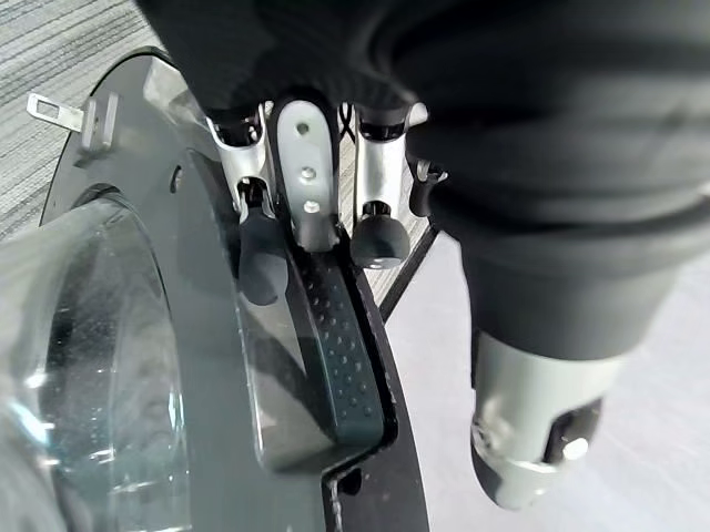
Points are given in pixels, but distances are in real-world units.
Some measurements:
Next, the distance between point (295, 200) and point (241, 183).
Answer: 2.2 centimetres.
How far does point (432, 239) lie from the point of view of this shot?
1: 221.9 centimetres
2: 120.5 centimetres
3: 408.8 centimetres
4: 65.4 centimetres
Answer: 2: 120.5 centimetres
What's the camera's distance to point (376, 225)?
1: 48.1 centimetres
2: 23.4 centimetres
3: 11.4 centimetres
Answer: 3: 11.4 centimetres
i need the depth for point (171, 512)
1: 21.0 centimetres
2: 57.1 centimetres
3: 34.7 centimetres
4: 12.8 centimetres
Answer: 4: 12.8 centimetres
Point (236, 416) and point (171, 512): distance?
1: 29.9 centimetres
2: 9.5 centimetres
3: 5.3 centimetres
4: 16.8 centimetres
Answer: 3: 5.3 centimetres
